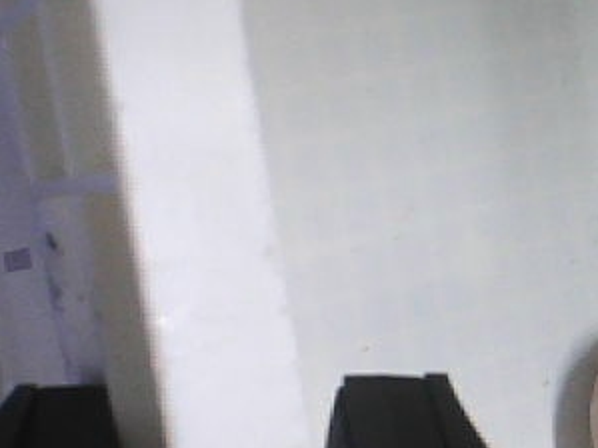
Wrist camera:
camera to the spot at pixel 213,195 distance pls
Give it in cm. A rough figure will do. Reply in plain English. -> The spot at pixel 213,195 sits 10 centimetres from the camera.
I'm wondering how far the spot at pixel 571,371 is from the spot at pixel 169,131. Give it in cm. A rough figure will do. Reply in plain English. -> The Euclidean distance from the spot at pixel 169,131 to the spot at pixel 571,371 measures 32 centimetres.
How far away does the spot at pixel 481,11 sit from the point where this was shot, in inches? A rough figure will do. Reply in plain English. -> In this image, the depth of the spot at pixel 481,11 is roughly 15 inches.
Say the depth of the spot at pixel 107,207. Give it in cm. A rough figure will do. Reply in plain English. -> Relative to the camera, the spot at pixel 107,207 sits at a depth of 11 centimetres.
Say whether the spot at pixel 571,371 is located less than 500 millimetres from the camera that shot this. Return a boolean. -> true
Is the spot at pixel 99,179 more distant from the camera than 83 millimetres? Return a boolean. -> true
